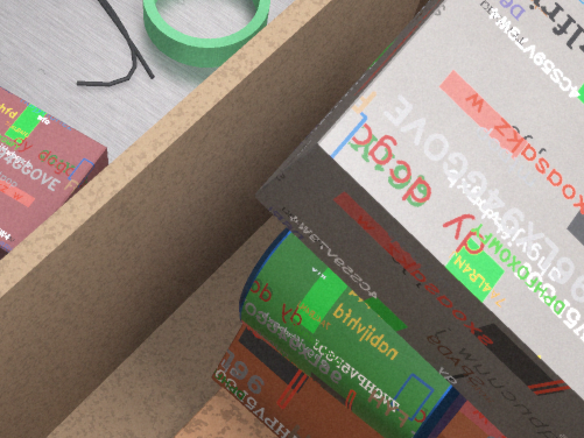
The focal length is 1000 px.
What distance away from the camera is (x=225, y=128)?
1.556ft

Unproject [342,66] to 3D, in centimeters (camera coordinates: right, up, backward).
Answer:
(2.8, 8.5, -56.4)

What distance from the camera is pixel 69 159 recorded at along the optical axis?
0.449 m

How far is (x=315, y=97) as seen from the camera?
56.1 centimetres

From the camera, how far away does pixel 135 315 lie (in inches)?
22.11

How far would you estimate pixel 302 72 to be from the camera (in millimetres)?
513

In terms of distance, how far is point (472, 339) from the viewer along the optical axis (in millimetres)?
398

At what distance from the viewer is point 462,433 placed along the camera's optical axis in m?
0.519

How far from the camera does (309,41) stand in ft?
1.603

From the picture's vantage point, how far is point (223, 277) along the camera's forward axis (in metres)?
0.641
